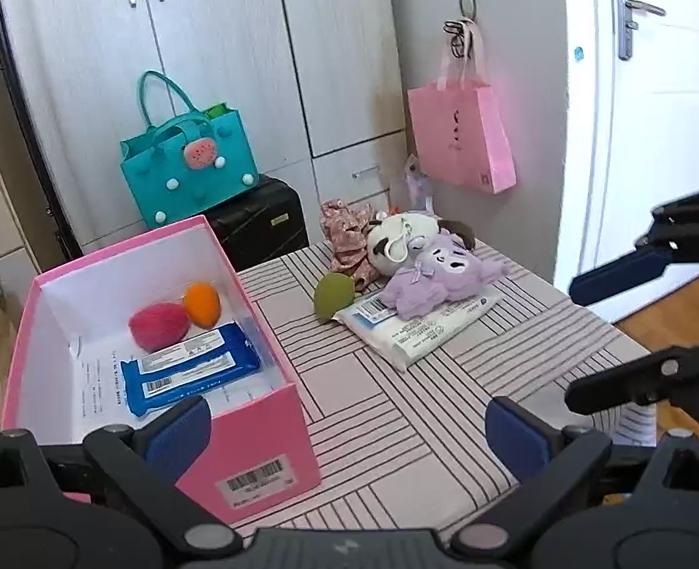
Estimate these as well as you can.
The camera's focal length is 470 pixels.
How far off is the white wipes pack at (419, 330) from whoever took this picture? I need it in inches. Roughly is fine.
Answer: Approximately 17 inches.
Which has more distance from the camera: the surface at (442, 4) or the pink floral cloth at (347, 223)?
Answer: Farther: the surface at (442, 4)
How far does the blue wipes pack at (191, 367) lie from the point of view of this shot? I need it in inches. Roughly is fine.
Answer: It's roughly 16 inches from the lens.
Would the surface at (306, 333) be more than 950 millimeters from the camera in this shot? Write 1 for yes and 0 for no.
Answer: 0
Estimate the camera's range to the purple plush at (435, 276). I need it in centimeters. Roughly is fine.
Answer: It's about 44 centimeters away.
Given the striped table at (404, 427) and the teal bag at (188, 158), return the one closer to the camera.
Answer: The striped table.
